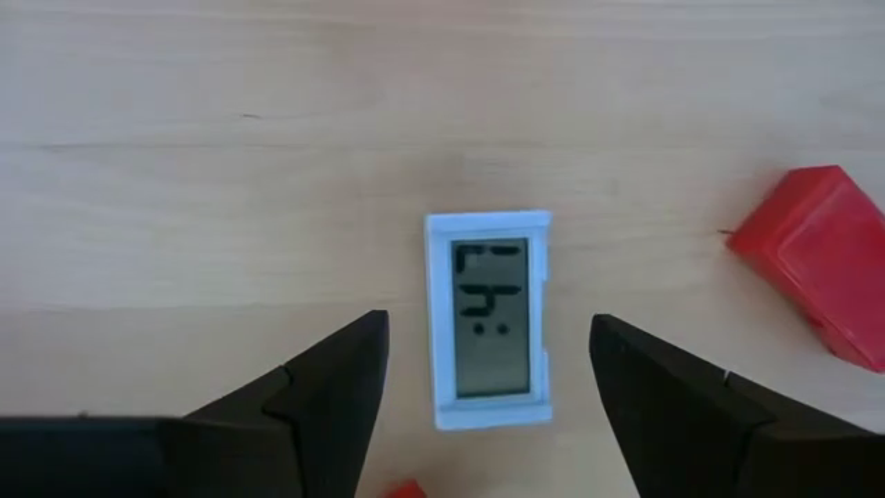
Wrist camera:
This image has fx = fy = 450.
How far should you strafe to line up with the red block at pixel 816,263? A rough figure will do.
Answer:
10cm right
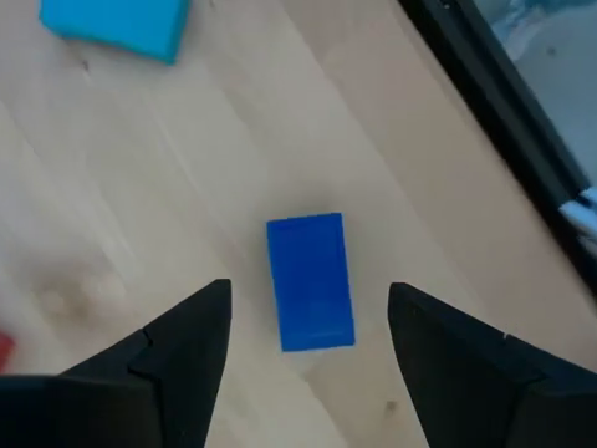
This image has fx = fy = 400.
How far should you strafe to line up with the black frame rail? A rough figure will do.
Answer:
11cm right
